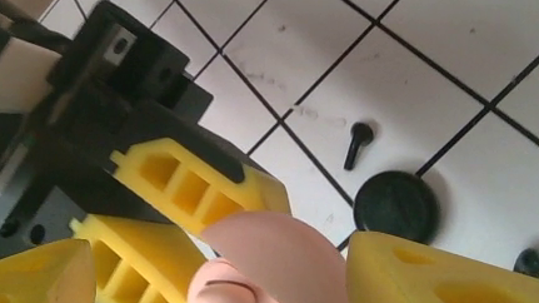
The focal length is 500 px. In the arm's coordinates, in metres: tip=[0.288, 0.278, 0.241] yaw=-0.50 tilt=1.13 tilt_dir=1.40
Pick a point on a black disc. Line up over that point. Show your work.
Black disc: at (395, 207)
Where the gripper would land: (274, 279)
Error right in the picture ~ -0.019 m, ignoring height (the point only appears right of the landing spot because of the viewpoint)
Error up in the picture ~ 0.068 m
Picture right, in the arm's axes = (cos(yaw), sin(yaw)) = (cos(-0.50), sin(-0.50)) = (0.878, -0.479)
Picture up, in the arm's axes = (-sin(yaw), cos(yaw)) = (0.479, 0.878)
Move = error right * picture right + error up * picture up = -0.019 * (0.878, -0.479) + 0.068 * (0.479, 0.878) = (0.016, 0.069) m
Goal = tip + move = (0.288, 0.278) + (0.016, 0.069) = (0.304, 0.347) m
Length of the move = sqrt(0.016**2 + 0.069**2) = 0.071 m
Lined up to begin with (within 0.02 m)? 0.071 >= 0.02, so no
